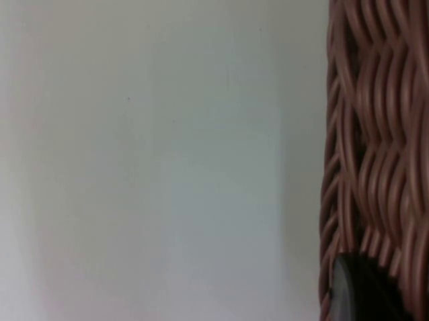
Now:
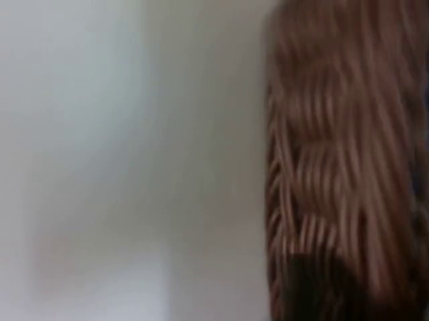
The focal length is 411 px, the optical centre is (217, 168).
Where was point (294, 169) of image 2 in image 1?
moved
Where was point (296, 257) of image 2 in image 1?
moved
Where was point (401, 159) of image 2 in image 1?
out of view
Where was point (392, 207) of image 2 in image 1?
out of view
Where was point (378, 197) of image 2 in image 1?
out of view
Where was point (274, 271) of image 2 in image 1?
on the gripper
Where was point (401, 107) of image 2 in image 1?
out of view
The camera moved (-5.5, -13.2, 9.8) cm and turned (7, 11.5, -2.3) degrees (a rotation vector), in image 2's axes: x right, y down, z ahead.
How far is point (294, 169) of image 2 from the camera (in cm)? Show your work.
In image 1: it moved, so can't triangulate
Depth ≈ 11.6 cm
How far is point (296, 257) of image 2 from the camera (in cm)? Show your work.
In image 1: it moved, so can't triangulate
Depth ≈ 11.7 cm
